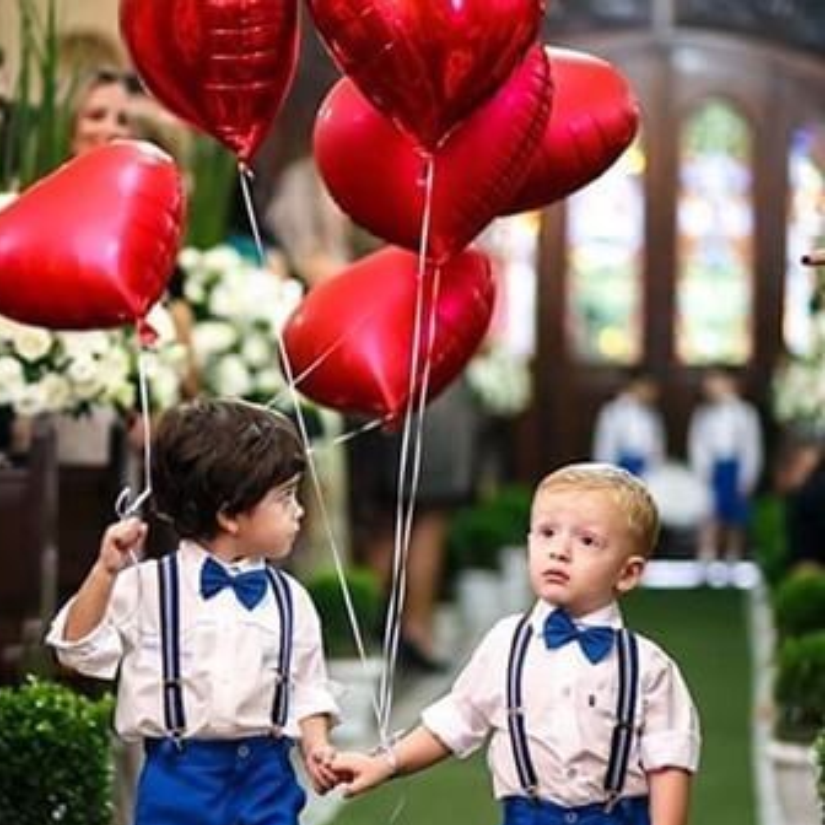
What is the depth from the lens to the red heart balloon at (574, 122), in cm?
860.2
